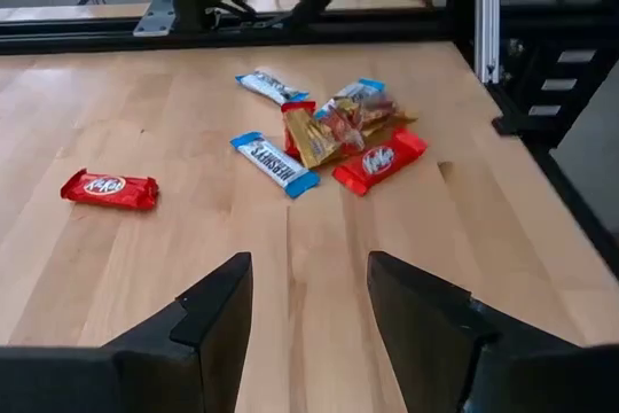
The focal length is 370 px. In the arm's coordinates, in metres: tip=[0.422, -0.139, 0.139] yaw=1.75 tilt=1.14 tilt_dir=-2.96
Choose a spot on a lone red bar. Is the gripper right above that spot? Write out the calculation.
Lone red bar: at (110, 188)
Spot straight below the gripper: below the image
Offset right in the image ~ -0.153 m
Offset up in the image ~ 0.176 m
Image right, in the arm's axes = (cos(yaw), sin(yaw)) = (cos(1.75), sin(1.75)) = (-0.178, 0.984)
Image up, in the arm's axes = (-sin(yaw), cos(yaw)) = (-0.984, -0.178)
Move = offset right * image right + offset up * image up = -0.153 * (-0.178, 0.984) + 0.176 * (-0.984, -0.178) = (-0.146, -0.182) m
Target = tip + move = (0.422, -0.139) + (-0.146, -0.182) = (0.276, -0.321) m
Length of the move = sqrt((-0.146)**2 + (-0.182)**2) = 0.233 m
Lined up (within 0.02 m)? 0.233 >= 0.02, so no
